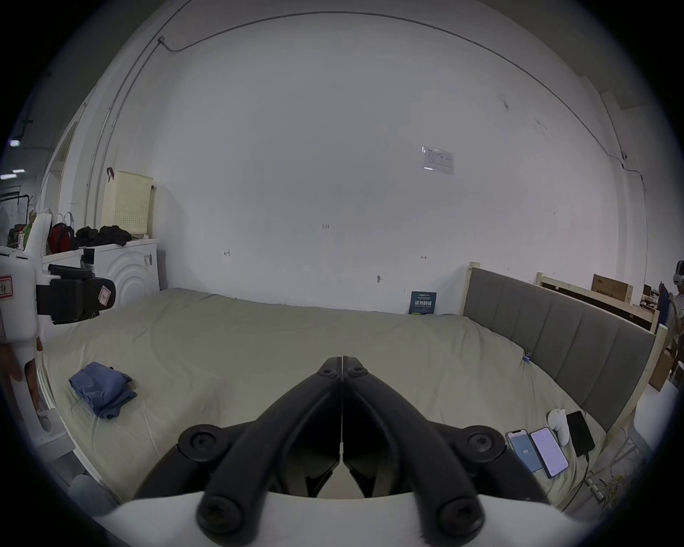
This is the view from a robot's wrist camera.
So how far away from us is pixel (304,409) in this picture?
6.3 centimeters

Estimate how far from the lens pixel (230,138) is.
106.4 centimeters

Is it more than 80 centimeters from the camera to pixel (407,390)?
No

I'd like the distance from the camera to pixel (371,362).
64.4 centimeters

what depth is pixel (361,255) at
120.0 centimeters

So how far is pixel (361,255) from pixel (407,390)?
83.0 centimeters

